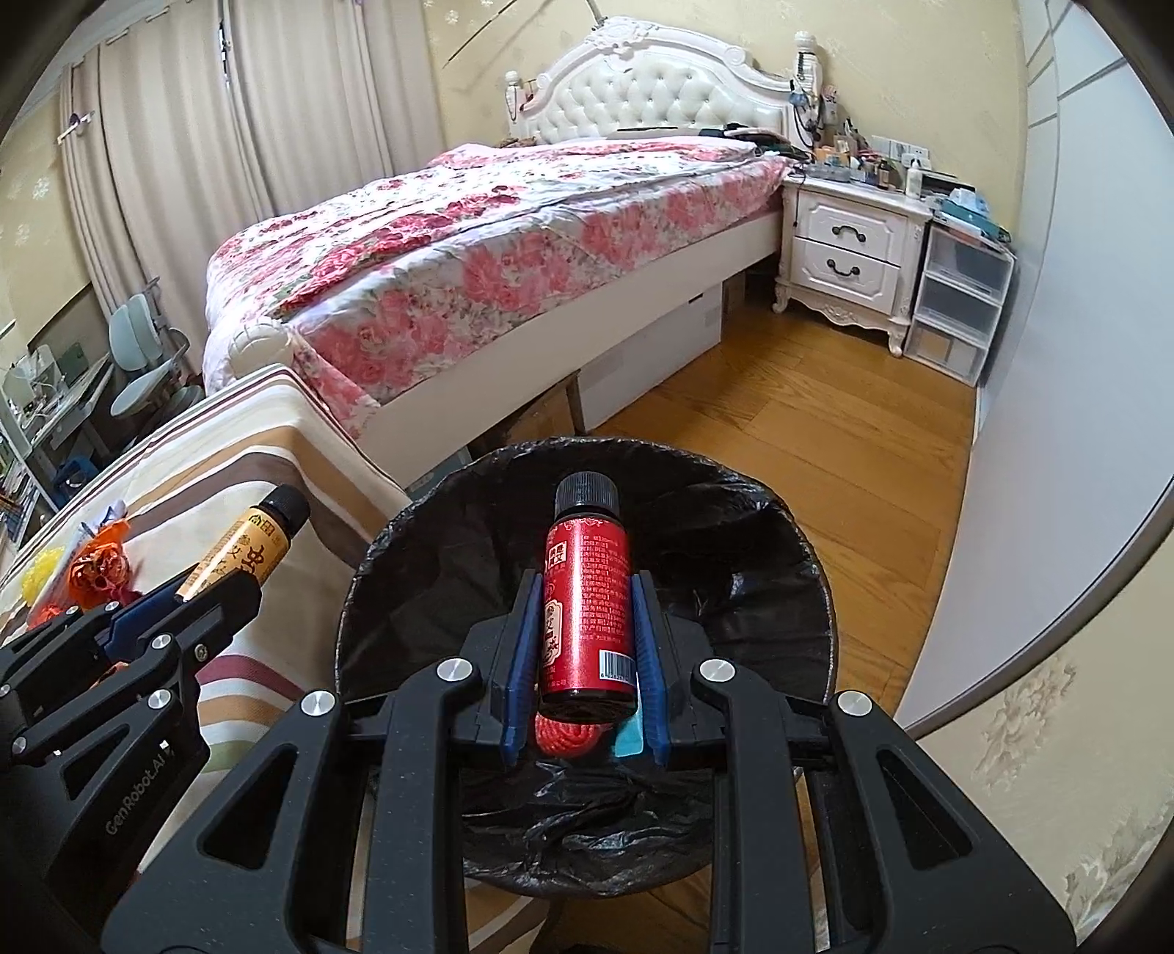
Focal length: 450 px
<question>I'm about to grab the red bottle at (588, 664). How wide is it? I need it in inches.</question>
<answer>0.8 in</answer>
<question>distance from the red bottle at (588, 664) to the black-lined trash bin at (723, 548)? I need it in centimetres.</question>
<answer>20.5 cm</answer>
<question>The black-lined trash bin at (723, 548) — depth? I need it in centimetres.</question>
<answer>27.8 cm</answer>
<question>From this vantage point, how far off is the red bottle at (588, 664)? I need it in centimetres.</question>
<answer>9.2 cm</answer>
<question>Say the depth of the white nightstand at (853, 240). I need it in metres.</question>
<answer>1.170 m</answer>
